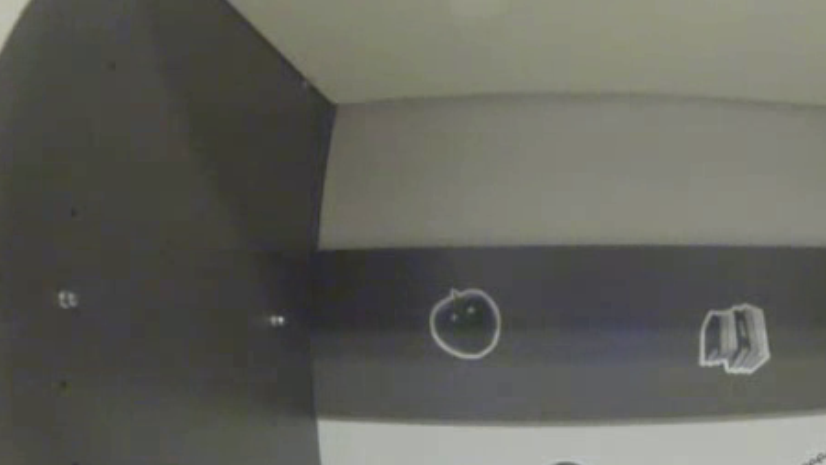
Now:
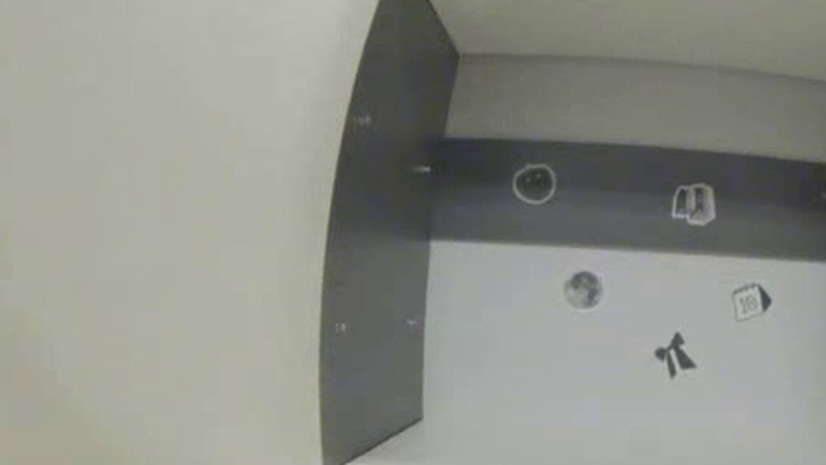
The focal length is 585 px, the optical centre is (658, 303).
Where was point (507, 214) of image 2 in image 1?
[431, 377]
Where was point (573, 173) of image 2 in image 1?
[529, 303]
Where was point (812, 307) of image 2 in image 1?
out of view
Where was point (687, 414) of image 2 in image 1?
out of view
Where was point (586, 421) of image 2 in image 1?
out of view
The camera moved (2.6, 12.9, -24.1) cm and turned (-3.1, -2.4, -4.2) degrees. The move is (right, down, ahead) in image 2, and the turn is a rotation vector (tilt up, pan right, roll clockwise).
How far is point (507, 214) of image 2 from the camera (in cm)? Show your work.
In image 1: (431, 377)
Lens distortion: too large to triangulate
Estimated depth ≈ 59.6 cm
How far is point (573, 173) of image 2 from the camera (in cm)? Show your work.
In image 1: (529, 303)
Lens distortion: too large to triangulate
Estimated depth ≈ 60.3 cm
